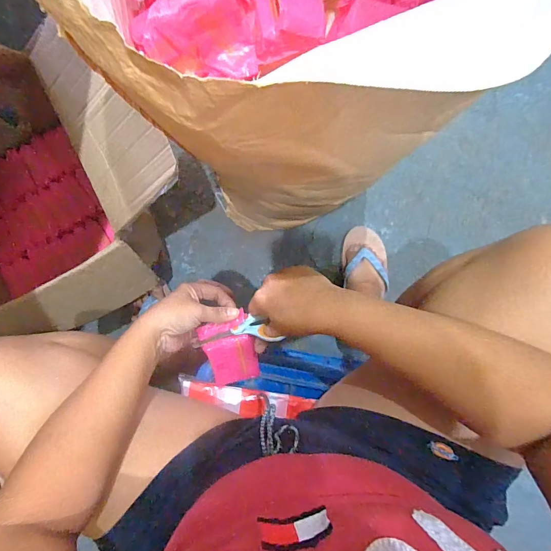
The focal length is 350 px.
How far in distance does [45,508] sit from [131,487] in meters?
0.100

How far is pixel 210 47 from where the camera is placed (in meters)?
0.337

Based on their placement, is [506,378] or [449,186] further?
[449,186]

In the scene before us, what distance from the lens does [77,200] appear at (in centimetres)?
70.9

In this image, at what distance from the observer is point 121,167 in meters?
0.506

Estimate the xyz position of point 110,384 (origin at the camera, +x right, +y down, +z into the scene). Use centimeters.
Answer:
(-16.7, 11.0, 32.8)

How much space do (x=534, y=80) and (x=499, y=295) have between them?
734mm

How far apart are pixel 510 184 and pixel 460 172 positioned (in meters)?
0.100

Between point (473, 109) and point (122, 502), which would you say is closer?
point (122, 502)

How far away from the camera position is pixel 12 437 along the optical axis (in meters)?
0.311

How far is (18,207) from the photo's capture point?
69.8 cm

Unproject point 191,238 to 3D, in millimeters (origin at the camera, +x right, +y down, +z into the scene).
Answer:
(-195, -82, 791)

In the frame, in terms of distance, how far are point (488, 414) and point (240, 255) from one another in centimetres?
57.8

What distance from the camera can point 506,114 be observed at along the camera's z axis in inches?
33.93

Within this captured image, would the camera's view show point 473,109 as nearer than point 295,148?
No

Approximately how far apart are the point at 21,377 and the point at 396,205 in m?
0.752

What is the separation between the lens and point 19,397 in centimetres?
31.7

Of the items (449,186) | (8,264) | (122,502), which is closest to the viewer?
(122,502)

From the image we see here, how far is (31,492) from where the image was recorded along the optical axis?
0.852 feet

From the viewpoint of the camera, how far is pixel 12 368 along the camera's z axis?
322mm

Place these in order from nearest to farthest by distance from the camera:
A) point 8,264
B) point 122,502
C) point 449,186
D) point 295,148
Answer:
point 295,148, point 122,502, point 8,264, point 449,186

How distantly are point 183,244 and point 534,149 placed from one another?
76.5cm

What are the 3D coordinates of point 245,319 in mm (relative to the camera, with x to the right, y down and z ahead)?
(-40, 54, 427)
